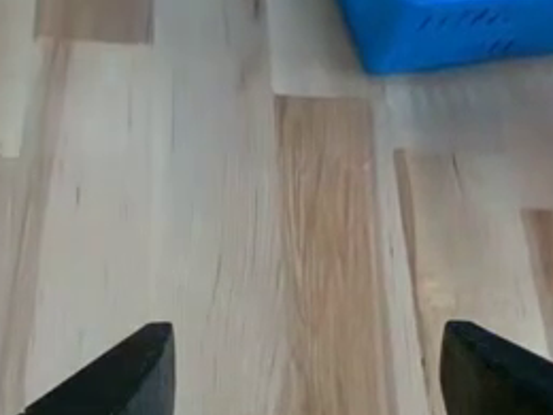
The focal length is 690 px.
the spot at (75, 354) camera depth ... 205mm
the spot at (11, 267) camera depth ... 213mm
the spot at (392, 128) camera depth ... 263mm
the spot at (303, 52) camera depth ... 271mm
